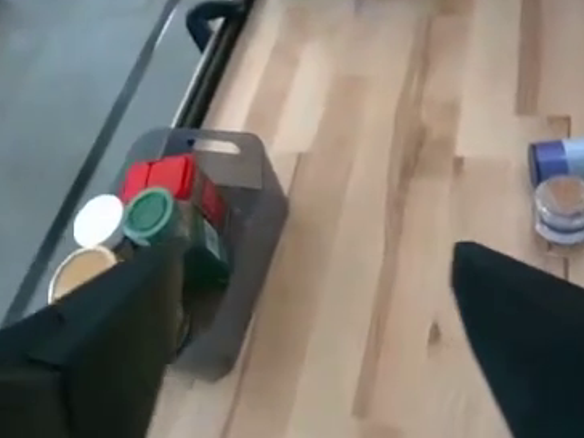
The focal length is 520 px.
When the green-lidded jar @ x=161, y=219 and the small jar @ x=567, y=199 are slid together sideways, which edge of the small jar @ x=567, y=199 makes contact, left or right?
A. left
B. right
A. left
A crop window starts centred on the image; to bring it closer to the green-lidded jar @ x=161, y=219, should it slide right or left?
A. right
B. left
B. left
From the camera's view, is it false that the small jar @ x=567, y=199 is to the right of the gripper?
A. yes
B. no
B. no
